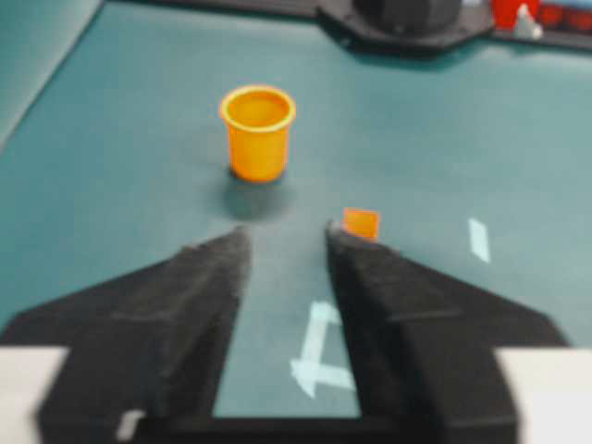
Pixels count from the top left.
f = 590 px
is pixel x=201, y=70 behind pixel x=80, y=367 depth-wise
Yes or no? Yes
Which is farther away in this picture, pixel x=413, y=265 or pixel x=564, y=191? Pixel x=564, y=191
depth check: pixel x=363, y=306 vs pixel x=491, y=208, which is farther Pixel x=491, y=208
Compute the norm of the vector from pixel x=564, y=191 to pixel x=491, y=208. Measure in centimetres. 7.3cm
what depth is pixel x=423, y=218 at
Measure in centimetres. 48.2cm
